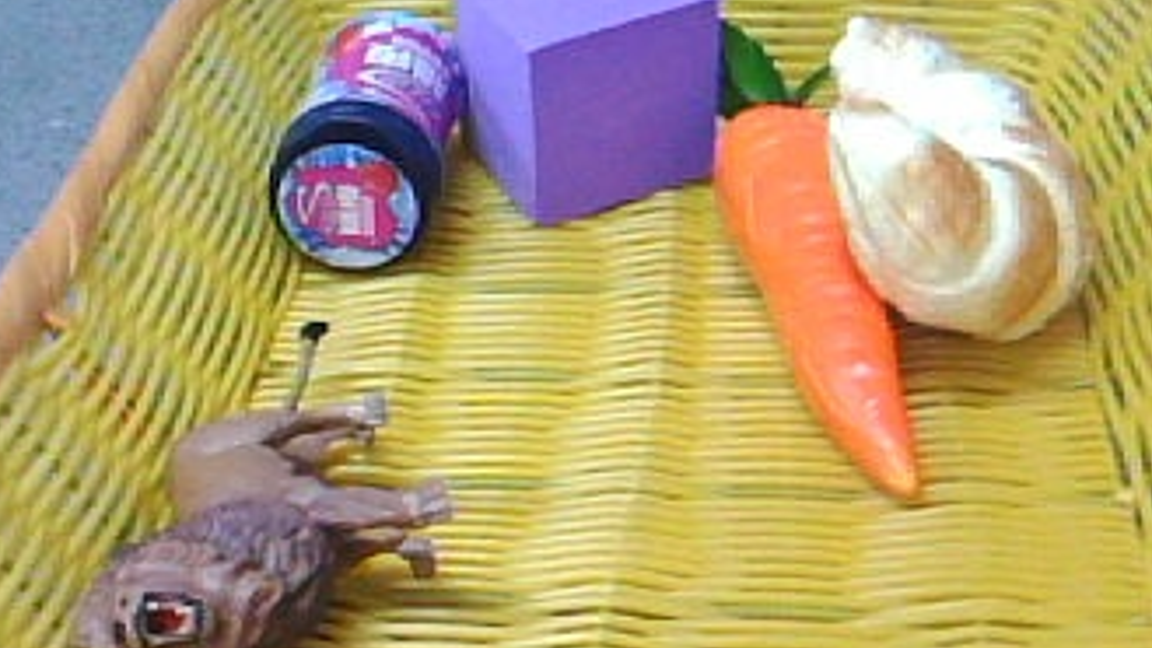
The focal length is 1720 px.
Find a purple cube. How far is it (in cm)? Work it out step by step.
Position in the image: (583, 33)
Edge pixels: (470, 103), (718, 41)
Size in pixels = √((718 − 470)² + (103 − 41)²) = 256 px
Real size ≈ 7.5 cm
Distance = focal length × real size ÷ size in pixels = 1720 × 7.5 ÷ 256 = 50.4 cm
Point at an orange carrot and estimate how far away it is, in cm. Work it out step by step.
Position in the image: (772, 162)
Edge pixels: (774, 319), (870, 287)
Size in pixels = √((870 − 774)² + (319 − 287)²) = 101 px
Real size ≈ 2.5 cm
Distance = focal length × real size ÷ size in pixels = 1720 × 2.5 ÷ 101 = 42.6 cm
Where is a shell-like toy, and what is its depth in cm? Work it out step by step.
Position in the image: (957, 183)
Edge pixels: (961, 57), (961, 331)
Size in pixels = 331 − 57 = 274 px
Real size ≈ 6.7 cm
Distance = focal length × real size ÷ size in pixels = 1720 × 6.7 ÷ 274 = 42.1 cm
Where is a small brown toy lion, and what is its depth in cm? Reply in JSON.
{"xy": [225, 586], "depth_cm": 33.7}
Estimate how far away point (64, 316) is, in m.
0.407
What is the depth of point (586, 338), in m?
0.467
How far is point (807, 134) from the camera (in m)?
0.469
